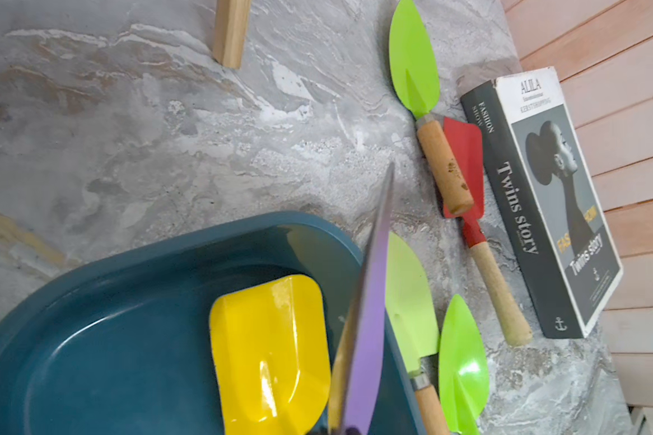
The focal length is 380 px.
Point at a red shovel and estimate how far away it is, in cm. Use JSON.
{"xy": [461, 134], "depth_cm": 37.1}
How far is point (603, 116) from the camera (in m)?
0.518
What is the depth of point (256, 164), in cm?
24.0
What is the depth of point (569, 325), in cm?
40.1
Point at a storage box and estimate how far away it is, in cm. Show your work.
Position in the image: (536, 169)
Edges: (504, 76), (593, 327)
Size in pixels = √((593 − 504)² + (327 − 76)²) = 266 px
Real size ≈ 27.0 cm
Depth = focal length × real size / size in pixels = 380 × 27.0 / 266 = 38.6 cm
